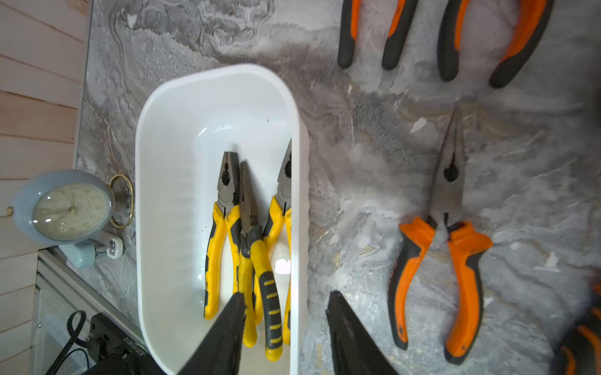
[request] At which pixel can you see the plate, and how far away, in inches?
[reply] Not in this picture.
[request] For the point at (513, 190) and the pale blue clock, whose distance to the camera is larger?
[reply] The pale blue clock.
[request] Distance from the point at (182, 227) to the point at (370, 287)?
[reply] Around 7.9 in.
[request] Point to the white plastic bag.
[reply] White plastic bag not found.
